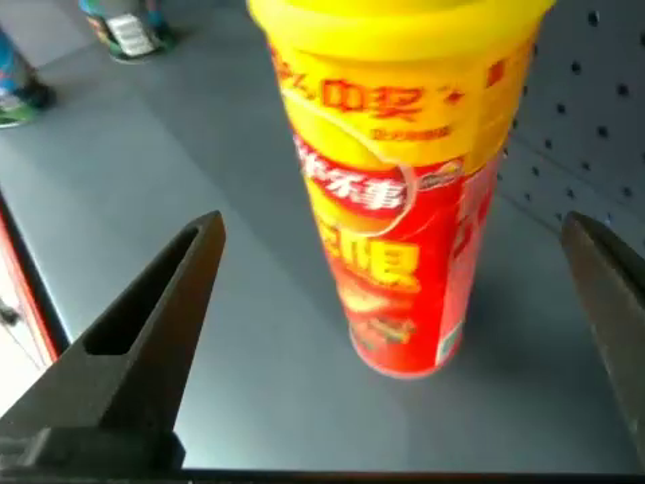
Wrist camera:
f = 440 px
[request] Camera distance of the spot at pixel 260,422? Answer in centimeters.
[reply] Depth: 24.9 cm.
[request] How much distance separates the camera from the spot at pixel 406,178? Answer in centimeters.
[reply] Roughly 11.1 cm from the viewpoint.
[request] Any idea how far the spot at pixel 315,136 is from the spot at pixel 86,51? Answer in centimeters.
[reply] About 50.4 cm, straight-line.
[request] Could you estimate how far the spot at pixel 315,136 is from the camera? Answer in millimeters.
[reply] The camera is 111 mm from the spot at pixel 315,136.
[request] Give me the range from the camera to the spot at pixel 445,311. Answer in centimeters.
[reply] About 18.1 cm.
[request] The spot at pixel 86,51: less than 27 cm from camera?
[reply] nope
